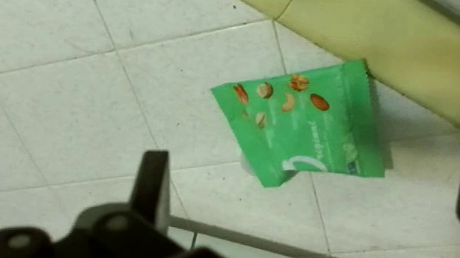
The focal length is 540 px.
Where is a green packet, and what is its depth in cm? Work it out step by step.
Pixel: (300, 115)
Edges: (237, 141), (374, 117)
Span in the image = √((374 - 237)² + (141 - 117)²) = 139 px
Physical span ≈ 9.6 cm
Depth = focal length · physical span / span in the image = 540 · 9.6 / 139 = 37.3 cm
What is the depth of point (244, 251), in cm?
42.6
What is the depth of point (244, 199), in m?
0.436
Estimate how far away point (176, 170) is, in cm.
42.9
